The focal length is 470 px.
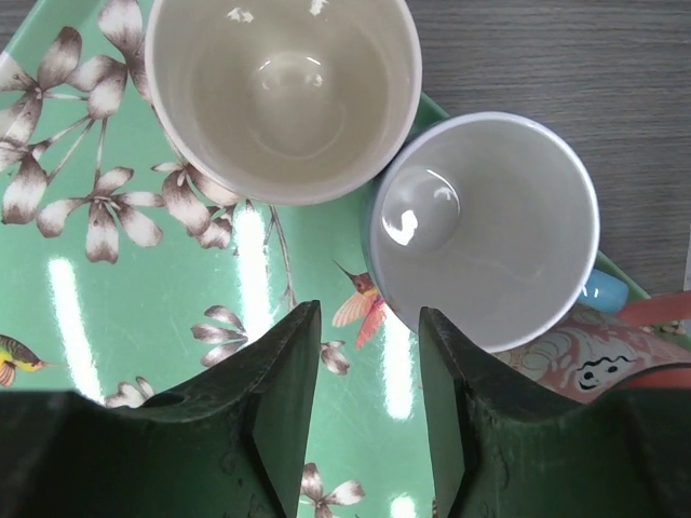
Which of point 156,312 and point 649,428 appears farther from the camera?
point 156,312

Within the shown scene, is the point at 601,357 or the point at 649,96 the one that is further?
the point at 649,96

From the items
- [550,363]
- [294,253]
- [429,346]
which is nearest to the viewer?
[429,346]

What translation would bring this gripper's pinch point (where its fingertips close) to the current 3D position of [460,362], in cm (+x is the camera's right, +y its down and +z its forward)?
(1.6, 0.3, -5.8)

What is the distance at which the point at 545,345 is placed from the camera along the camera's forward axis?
0.193 metres

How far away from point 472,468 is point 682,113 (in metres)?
0.289

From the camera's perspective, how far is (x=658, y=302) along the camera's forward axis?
8.10 inches

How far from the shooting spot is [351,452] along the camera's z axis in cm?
28.2

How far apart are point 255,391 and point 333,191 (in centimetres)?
8.4

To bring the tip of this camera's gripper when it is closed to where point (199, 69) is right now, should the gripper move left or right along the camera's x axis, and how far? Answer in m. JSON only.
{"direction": "left", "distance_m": 0.054}

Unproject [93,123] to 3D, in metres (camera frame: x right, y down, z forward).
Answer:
(-0.123, -0.067, 0.236)

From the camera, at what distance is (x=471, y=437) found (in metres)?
0.065

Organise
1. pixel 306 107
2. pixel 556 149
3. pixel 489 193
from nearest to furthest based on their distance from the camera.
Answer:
pixel 556 149, pixel 489 193, pixel 306 107

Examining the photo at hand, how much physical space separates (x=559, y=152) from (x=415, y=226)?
0.101 meters

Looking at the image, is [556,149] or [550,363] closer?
[556,149]

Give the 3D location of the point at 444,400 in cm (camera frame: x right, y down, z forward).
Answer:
(1.9, 2.8, 9.0)

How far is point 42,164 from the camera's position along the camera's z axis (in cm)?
23.8

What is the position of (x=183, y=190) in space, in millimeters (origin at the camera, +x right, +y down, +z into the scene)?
(-83, -35, 245)

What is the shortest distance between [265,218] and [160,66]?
4.64 inches

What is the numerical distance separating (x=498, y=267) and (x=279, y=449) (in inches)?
5.55

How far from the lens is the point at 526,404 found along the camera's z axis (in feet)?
0.225

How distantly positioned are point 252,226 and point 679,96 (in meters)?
0.256

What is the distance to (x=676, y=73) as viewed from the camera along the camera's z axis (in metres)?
0.255

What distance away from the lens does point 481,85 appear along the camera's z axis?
0.817ft

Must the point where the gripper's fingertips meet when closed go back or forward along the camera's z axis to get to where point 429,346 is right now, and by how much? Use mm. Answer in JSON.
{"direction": "back", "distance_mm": 34}

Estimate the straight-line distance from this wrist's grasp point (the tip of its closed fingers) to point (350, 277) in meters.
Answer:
0.111

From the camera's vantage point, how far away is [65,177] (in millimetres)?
240
